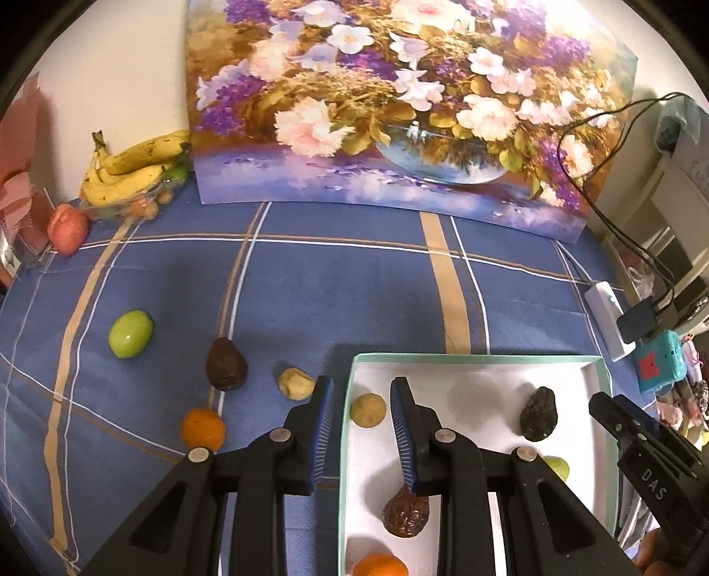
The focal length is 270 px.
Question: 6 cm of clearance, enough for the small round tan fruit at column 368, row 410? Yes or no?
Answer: Yes.

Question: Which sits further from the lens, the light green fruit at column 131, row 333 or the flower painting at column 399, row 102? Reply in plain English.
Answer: Between the light green fruit at column 131, row 333 and the flower painting at column 399, row 102, the one that lies farther from the camera is the flower painting.

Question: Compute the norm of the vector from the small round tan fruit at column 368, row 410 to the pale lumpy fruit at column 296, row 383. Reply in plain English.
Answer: In the real scene, the small round tan fruit at column 368, row 410 and the pale lumpy fruit at column 296, row 383 are separated by 5.6 cm, point to point.

